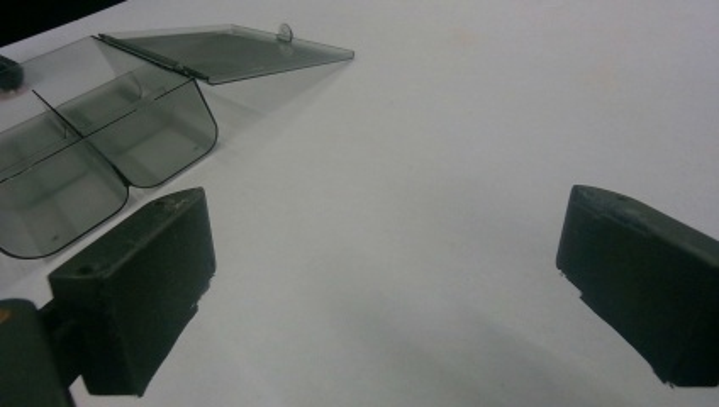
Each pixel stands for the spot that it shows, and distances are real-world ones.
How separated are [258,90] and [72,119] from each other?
15.6 centimetres

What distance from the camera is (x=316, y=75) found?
28.2cm

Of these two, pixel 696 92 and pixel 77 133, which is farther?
pixel 77 133

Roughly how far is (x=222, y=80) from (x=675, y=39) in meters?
0.285

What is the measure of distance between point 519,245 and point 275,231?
107 millimetres

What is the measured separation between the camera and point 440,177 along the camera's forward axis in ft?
0.594

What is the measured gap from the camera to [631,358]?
111 mm

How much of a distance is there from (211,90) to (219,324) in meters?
0.211

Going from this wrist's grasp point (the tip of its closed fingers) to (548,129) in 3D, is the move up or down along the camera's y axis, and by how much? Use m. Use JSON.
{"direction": "up", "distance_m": 0.045}

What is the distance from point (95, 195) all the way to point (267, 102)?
0.122m

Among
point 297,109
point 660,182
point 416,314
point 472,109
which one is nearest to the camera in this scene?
point 416,314

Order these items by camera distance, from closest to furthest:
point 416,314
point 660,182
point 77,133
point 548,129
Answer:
point 416,314
point 660,182
point 548,129
point 77,133

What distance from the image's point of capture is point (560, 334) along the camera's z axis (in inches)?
4.70

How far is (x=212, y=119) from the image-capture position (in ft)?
0.838

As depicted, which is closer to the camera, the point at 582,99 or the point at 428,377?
the point at 428,377

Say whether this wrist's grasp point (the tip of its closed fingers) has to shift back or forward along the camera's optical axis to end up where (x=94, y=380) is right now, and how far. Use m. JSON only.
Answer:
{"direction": "back", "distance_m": 0.052}

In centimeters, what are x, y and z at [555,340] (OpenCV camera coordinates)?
(6.4, 4.4, 11.9)

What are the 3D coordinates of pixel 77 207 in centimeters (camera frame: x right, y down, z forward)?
(-16.2, 0.3, 21.0)

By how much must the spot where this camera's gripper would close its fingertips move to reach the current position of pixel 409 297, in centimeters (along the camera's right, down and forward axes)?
(1.0, 2.9, 2.5)

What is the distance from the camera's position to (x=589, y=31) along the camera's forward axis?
259mm

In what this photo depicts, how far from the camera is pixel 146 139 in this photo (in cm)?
25.2

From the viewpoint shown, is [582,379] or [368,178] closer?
[582,379]

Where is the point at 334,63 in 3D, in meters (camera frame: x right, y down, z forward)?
(-0.019, -0.110, 0.291)

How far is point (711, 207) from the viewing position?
0.143 m

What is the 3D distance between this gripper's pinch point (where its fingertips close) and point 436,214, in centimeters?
5.8

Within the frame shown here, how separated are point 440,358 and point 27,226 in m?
0.231

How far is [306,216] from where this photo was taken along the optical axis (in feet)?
0.580
